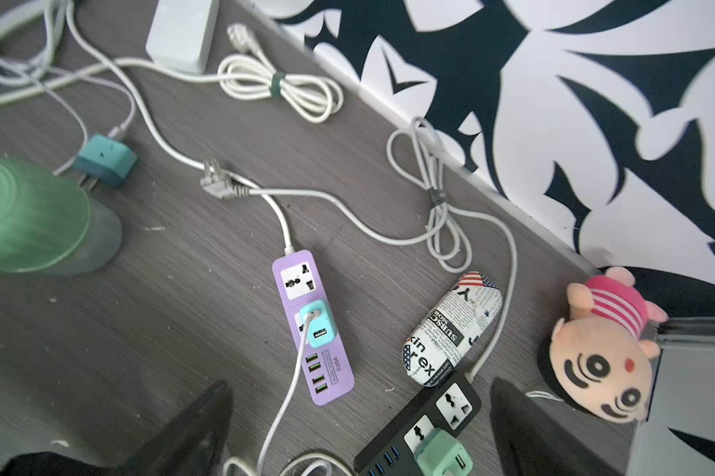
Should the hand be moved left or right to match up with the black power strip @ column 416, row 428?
right

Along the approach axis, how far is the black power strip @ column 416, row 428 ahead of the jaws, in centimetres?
11.8 cm

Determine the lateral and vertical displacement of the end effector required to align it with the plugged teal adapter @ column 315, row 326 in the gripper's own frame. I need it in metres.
left by 0.052 m; down by 0.097 m

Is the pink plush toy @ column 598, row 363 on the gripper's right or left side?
right

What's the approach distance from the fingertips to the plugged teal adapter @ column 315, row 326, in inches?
5.3 in

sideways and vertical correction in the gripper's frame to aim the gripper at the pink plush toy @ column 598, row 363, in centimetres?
right by 26.1 cm; down by 16.4 cm

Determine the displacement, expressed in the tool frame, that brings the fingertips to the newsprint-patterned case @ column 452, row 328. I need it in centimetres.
right by 10.1 cm; down by 14.6 cm; forward by 18.4 cm

